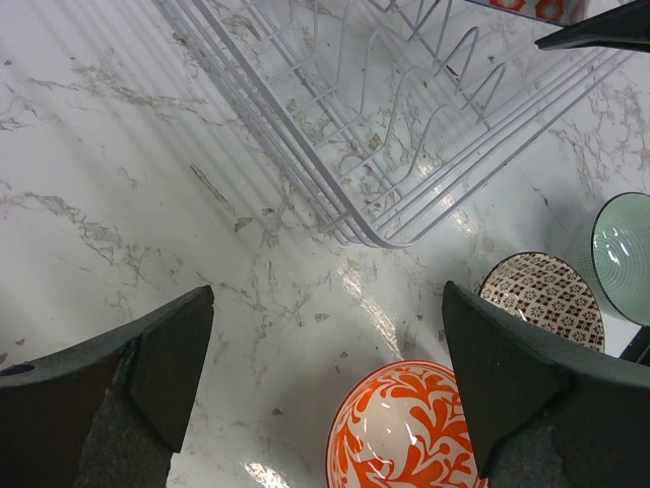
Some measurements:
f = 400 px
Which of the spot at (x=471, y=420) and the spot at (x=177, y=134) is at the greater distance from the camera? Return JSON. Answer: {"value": "spot at (x=177, y=134)"}
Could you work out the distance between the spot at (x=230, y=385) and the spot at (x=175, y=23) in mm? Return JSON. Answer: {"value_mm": 279}
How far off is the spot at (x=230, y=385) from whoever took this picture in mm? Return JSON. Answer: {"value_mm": 278}
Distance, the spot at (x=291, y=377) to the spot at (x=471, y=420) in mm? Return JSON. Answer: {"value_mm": 191}
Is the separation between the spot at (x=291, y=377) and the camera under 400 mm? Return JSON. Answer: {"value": true}
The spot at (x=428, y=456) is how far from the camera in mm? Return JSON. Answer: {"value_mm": 285}
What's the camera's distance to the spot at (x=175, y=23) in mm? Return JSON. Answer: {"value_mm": 310}
